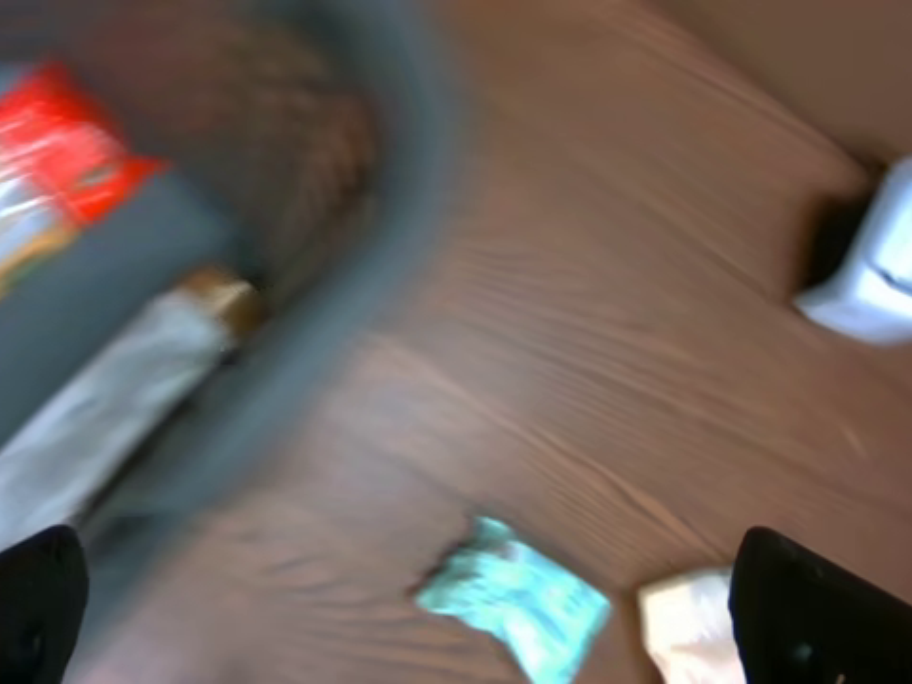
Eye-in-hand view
Stitching this image onto the right end of a panorama, would the dark grey basket @ (280,94) sit nearer the stitch line than the far edge?
yes

Suppose the teal packet @ (500,588) were carried across to the other side of the gripper. Would the gripper then be to the right of it, as the camera sees it?
yes

To separate the teal packet @ (500,588) from the gripper, is it good advice to move the teal packet @ (500,588) toward the camera image's right?
yes

Sweeping sideways from the photo's centre, which direction gets you to the edge without ever passing the dark grey basket @ (280,94), left or right?
right

